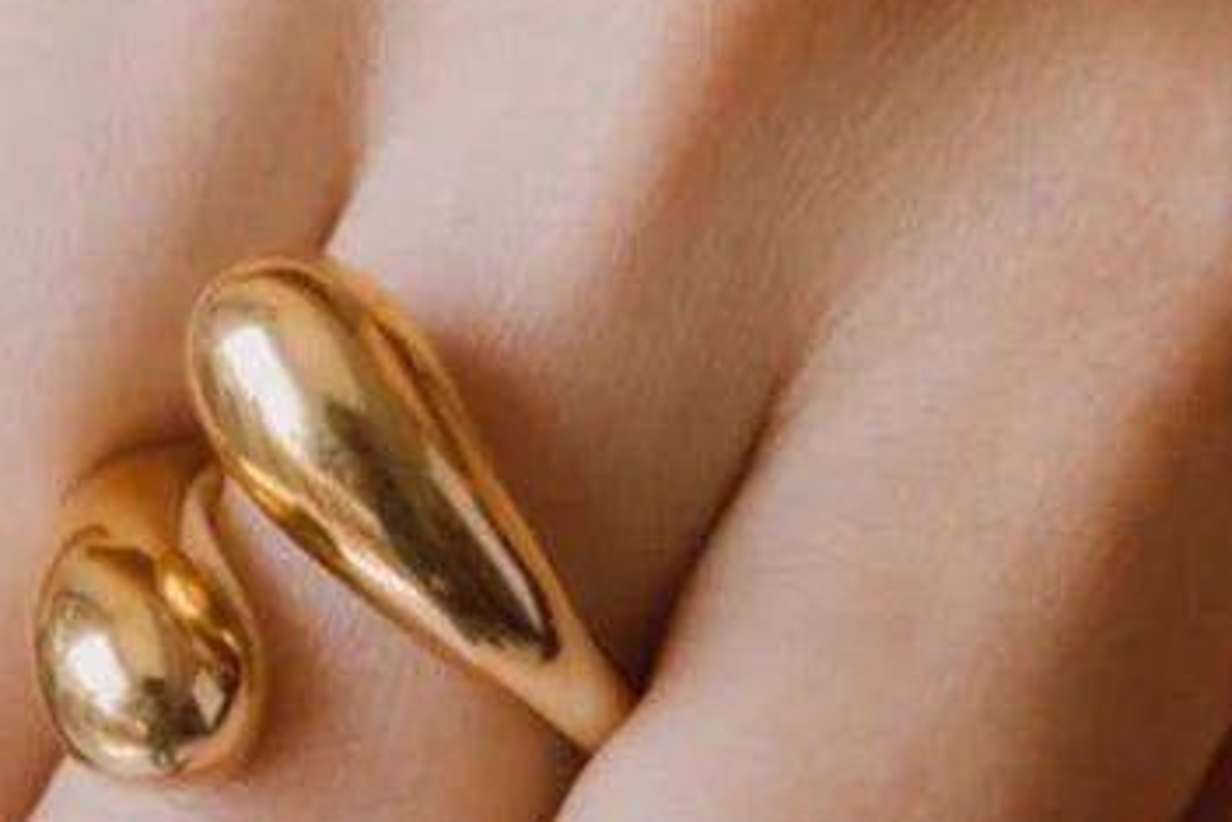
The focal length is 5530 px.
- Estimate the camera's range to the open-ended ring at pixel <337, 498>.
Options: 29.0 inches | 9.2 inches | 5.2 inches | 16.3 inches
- 9.2 inches
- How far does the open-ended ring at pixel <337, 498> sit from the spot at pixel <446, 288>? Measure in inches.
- 0.5 inches
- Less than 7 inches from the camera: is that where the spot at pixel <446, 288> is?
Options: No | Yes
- No
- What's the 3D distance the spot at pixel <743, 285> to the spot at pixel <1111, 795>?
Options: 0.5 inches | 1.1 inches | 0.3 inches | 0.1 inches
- 1.1 inches
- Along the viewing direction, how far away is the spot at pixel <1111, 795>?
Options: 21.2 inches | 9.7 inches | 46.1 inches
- 9.7 inches
